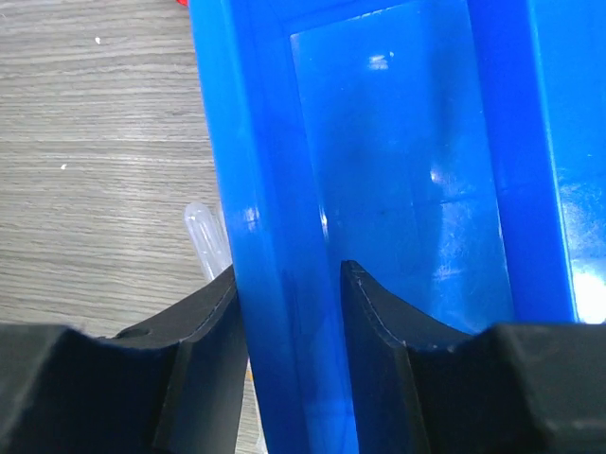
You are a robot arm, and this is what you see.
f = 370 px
> What's the depth to point (209, 408) (metres)? Format: JSON
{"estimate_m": 0.08}
> depth of point (290, 239)
[metres] Format: JSON
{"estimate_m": 0.12}
> How far is point (59, 221) from where the picture was taken (metres)? Format: JSON
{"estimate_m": 0.21}
> How far does point (169, 425) lie from the point of view of this shot (metres)? Format: JSON
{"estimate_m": 0.06}
> What depth would a depth sensor at the camera report for point (212, 313) (metres)? Format: JSON
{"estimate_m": 0.09}
> i need the depth for point (581, 268)
[metres] Format: JSON
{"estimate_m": 0.11}
> What's the depth to point (287, 46) (metres)? Format: JSON
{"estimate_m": 0.16}
> how far is it point (169, 425) to point (581, 268)
[metres] Format: JSON
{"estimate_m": 0.12}
